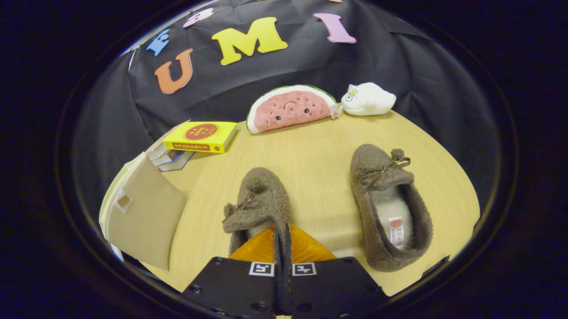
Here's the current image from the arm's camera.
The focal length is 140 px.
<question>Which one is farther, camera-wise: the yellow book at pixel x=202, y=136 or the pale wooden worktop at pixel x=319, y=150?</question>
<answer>The yellow book.</answer>
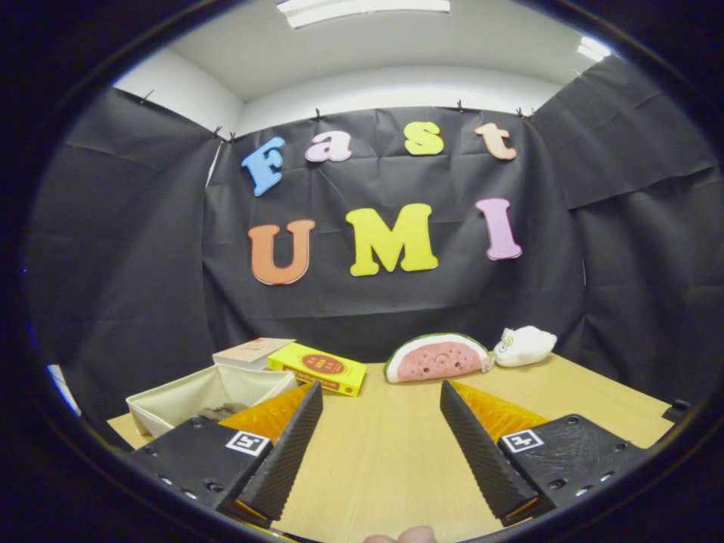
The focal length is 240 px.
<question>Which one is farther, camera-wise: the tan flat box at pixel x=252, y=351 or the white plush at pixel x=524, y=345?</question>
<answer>The tan flat box.</answer>
